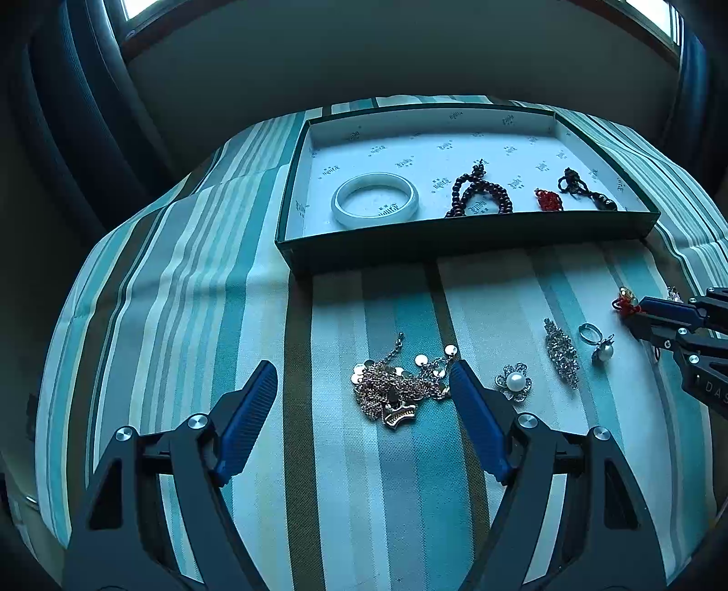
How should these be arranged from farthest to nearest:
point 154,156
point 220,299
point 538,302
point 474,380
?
point 154,156 → point 220,299 → point 538,302 → point 474,380

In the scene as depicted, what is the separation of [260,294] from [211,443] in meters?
0.131

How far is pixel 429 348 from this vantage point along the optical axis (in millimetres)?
149

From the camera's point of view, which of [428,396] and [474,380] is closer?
[474,380]

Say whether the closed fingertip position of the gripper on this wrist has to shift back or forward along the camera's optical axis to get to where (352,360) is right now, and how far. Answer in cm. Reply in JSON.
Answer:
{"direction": "forward", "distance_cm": 2.1}

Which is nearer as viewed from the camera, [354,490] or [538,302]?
[354,490]

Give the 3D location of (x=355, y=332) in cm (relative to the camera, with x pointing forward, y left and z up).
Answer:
(16.1, 0.5, -2.2)

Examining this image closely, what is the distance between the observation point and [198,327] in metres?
0.177

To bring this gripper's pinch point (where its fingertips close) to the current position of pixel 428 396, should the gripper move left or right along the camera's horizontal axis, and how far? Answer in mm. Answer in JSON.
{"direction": "right", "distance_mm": 34}

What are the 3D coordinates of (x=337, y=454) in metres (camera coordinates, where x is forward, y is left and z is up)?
(0.123, 0.013, -0.080)

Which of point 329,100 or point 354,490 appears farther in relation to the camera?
point 329,100

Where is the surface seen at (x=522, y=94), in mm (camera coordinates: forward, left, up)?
(567, -469, 588)

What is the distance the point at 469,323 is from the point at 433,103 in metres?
0.265

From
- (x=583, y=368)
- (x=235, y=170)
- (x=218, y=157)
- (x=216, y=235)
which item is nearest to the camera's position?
(x=583, y=368)

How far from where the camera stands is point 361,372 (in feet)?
0.475

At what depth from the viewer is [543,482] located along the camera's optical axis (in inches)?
1.80

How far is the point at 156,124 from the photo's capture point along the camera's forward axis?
0.542 metres

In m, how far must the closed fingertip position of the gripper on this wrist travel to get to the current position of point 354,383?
0.016

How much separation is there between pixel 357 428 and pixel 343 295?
82 millimetres

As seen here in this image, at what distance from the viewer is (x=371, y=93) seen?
0.598 m

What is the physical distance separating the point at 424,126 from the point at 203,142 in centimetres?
70.0

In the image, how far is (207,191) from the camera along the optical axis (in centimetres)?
28.2

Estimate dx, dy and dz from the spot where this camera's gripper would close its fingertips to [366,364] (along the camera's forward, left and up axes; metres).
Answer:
(0.018, -0.002, -0.003)

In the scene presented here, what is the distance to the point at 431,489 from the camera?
107 mm

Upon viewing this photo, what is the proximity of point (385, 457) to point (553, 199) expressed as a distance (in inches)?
8.98

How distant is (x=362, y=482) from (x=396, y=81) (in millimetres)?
793

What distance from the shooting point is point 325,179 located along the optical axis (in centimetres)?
25.3
